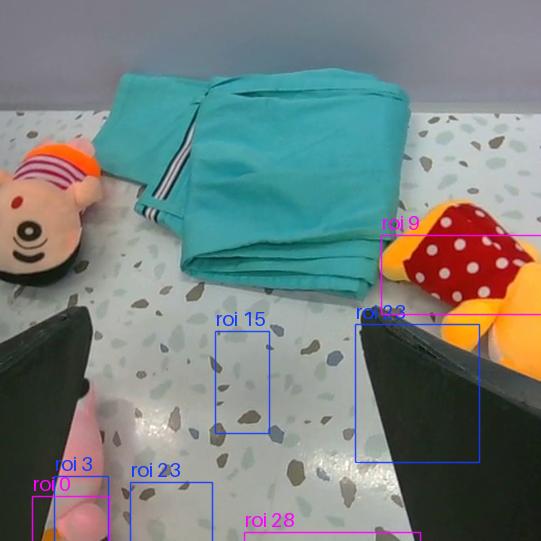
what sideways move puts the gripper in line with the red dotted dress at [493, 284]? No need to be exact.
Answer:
Right 197 mm.
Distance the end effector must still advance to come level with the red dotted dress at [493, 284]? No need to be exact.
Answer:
125 mm.
